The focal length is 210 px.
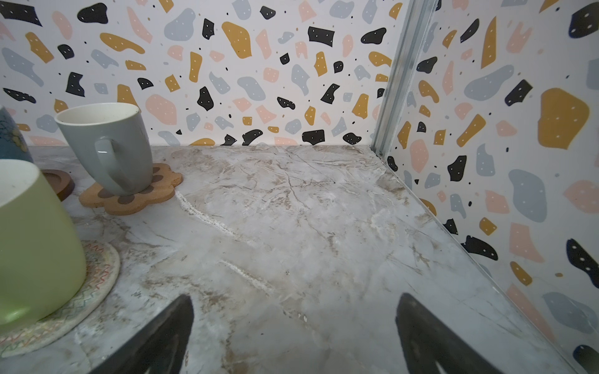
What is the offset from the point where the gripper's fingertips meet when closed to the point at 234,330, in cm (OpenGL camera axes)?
(-5.1, -6.6, -8.7)

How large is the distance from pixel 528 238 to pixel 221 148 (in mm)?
496

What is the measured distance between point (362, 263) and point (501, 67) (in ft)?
1.003

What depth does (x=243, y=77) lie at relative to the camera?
0.432 m

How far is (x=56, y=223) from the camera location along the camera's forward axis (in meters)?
0.168

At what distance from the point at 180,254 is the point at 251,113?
32.5 centimetres

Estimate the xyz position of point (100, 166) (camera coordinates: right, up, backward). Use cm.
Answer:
(-23.4, 2.2, -25.3)

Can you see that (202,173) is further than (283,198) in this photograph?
Yes

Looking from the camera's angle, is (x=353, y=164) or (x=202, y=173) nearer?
(x=202, y=173)

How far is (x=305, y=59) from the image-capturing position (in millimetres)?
430

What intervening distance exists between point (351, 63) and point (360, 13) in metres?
0.079

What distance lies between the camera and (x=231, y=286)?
0.210 meters

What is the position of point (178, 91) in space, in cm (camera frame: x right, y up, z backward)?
(-23.6, 17.9, -42.8)

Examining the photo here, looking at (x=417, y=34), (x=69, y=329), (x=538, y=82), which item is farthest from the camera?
(x=417, y=34)

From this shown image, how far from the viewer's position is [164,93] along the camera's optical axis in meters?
0.425

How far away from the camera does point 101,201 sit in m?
0.284

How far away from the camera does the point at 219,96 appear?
44.3 cm

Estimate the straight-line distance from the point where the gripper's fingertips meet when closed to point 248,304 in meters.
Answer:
0.125

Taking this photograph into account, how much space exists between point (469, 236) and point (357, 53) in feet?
1.236

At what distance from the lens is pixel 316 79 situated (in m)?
0.453

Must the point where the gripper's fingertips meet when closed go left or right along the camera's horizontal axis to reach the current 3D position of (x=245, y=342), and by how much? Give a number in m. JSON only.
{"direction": "left", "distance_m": 0.040}

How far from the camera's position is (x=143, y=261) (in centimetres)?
22.6

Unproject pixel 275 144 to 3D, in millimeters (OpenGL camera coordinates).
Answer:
(-49, 94, -514)

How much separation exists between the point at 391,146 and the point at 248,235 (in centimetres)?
41.7

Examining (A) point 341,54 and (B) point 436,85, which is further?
(A) point 341,54

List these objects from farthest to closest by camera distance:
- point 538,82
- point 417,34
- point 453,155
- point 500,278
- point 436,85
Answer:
point 417,34
point 436,85
point 453,155
point 500,278
point 538,82

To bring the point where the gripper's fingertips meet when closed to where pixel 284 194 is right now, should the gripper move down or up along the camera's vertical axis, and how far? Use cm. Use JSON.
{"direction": "up", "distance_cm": 3.7}
